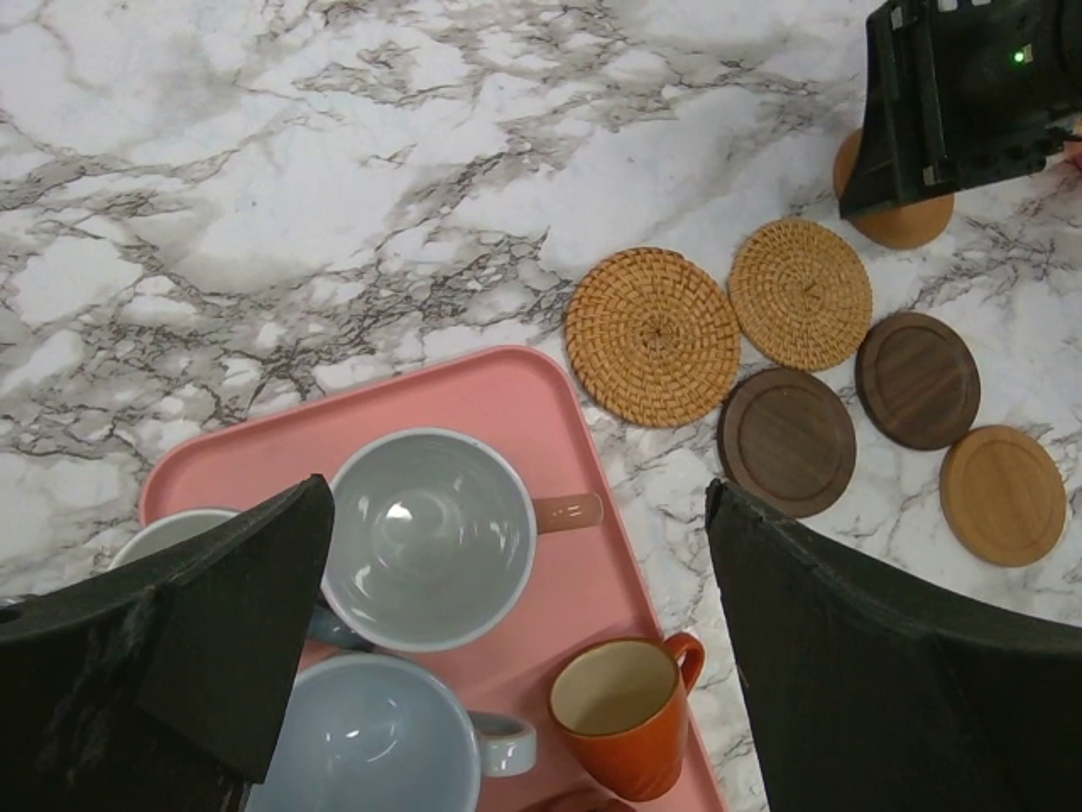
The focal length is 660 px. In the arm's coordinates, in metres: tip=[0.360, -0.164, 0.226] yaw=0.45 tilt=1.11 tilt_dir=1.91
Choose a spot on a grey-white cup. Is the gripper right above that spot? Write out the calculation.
Grey-white cup: at (437, 520)
Going straight down, the gripper lands at: (454, 531)
Error right in the picture: about -0.007 m
Error up in the picture: about 0.006 m
Picture right, in the arm's axes = (cos(yaw), sin(yaw)) = (cos(0.45), sin(0.45)) = (0.900, 0.435)
Picture up, in the arm's axes = (-sin(yaw), cos(yaw)) = (-0.435, 0.900)
Move = error right * picture right + error up * picture up = -0.007 * (0.900, 0.435) + 0.006 * (-0.435, 0.900) = (-0.009, 0.002) m
Goal = tip + move = (0.360, -0.164) + (-0.009, 0.002) = (0.351, -0.162) m
Distance to move = sqrt((-0.009)^2 + 0.002^2) = 0.009 m
Lined up (within 0.02 m)? 0.009 < 0.02, so yes
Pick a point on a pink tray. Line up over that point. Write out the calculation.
Pink tray: at (504, 396)
Going straight down, the gripper lands at: (454, 531)
Error right in the picture: about 0.029 m
Error up in the picture: about 0.076 m
Picture right, in the arm's axes = (cos(yaw), sin(yaw)) = (cos(0.45), sin(0.45)) = (0.900, 0.435)
Picture up, in the arm's axes = (-sin(yaw), cos(yaw)) = (-0.435, 0.900)
Move = error right * picture right + error up * picture up = 0.029 * (0.900, 0.435) + 0.076 * (-0.435, 0.900) = (-0.007, 0.081) m
Goal = tip + move = (0.360, -0.164) + (-0.007, 0.081) = (0.353, -0.083) m
Distance to move = sqrt((-0.007)^2 + 0.081^2) = 0.081 m
Lined up to begin with (within 0.02 m)? 0.081 >= 0.02, so no
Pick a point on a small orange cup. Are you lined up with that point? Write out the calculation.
Small orange cup: at (617, 701)
Going straight down, the gripper lands at: (454, 531)
Error right in the picture: about 0.082 m
Error up in the picture: about -0.078 m
Picture right, in the arm's axes = (cos(yaw), sin(yaw)) = (cos(0.45), sin(0.45)) = (0.900, 0.435)
Picture up, in the arm's axes = (-sin(yaw), cos(yaw)) = (-0.435, 0.900)
Move = error right * picture right + error up * picture up = 0.082 * (0.900, 0.435) + (-0.078) * (-0.435, 0.900) = (0.108, -0.035) m
Goal = tip + move = (0.360, -0.164) + (0.108, -0.035) = (0.468, -0.199) m
Distance to move = sqrt(0.108^2 + (-0.035)^2) = 0.114 m
Lined up (within 0.02 m)? 0.114 >= 0.02, so no
